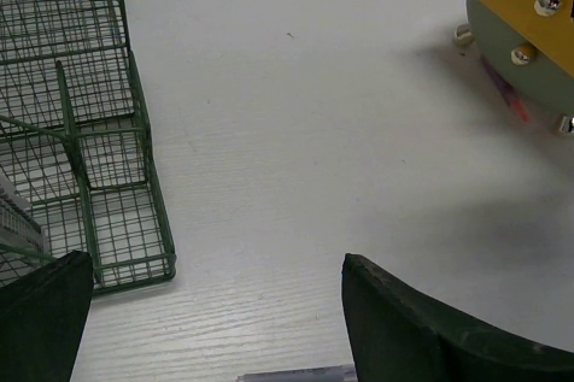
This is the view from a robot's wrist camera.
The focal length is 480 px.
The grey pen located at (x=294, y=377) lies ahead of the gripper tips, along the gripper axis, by 48mm.
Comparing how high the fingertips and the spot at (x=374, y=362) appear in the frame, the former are higher.
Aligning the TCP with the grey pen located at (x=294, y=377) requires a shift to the right.
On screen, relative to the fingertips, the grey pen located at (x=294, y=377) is lower.
